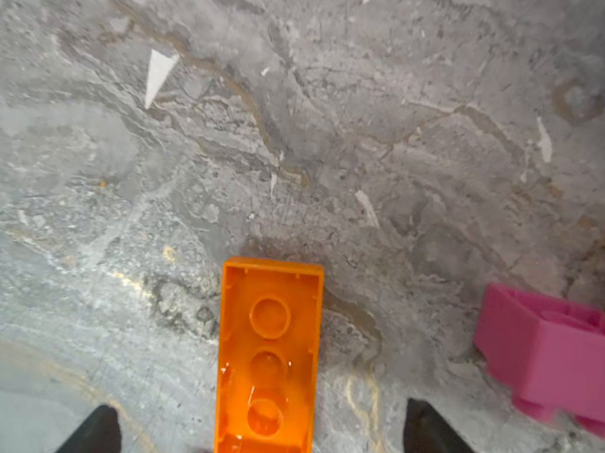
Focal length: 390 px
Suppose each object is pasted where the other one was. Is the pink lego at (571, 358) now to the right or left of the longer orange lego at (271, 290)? Left.
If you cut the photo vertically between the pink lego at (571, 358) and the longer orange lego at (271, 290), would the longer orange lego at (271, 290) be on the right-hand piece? No.
